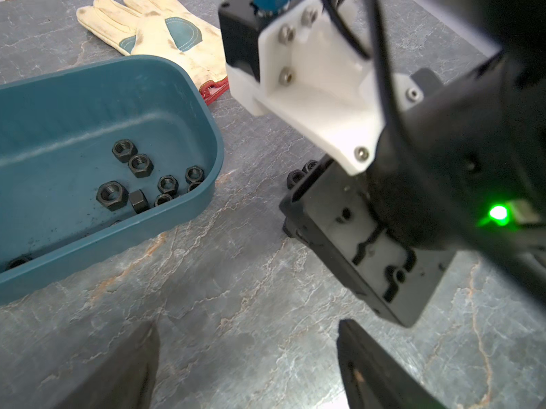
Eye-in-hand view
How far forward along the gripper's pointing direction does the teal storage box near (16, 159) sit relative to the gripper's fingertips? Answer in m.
0.167 metres from the fingertips.

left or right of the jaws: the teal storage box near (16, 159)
Looks like left.

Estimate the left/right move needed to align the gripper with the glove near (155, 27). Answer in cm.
12.5 centimetres to the left.

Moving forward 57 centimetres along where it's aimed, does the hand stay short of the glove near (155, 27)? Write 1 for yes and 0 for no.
0

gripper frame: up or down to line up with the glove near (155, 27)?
Shift up.

